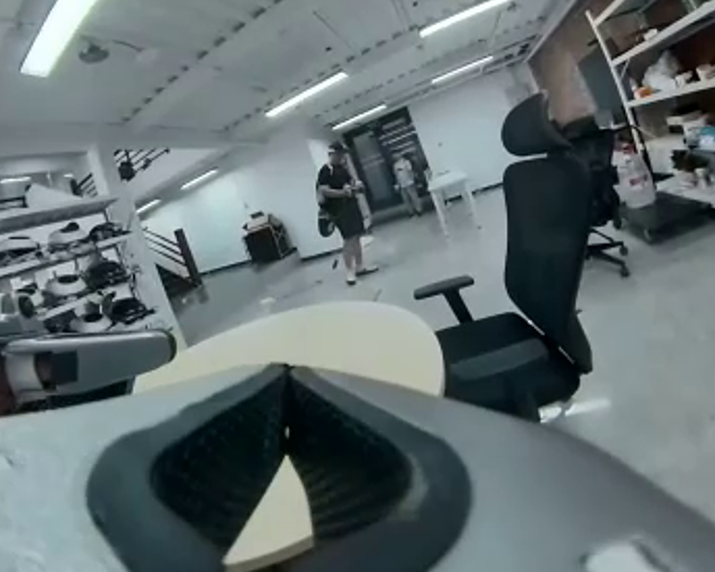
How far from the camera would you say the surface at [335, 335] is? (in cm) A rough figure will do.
It's 87 cm away.
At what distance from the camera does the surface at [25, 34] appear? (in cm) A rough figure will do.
Looks like 83 cm.
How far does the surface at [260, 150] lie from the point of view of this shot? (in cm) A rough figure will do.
Roughly 436 cm.
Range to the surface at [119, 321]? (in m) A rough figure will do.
2.24 m.
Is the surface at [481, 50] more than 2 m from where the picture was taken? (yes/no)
Yes.
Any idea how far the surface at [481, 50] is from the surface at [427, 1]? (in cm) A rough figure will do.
213 cm or so.
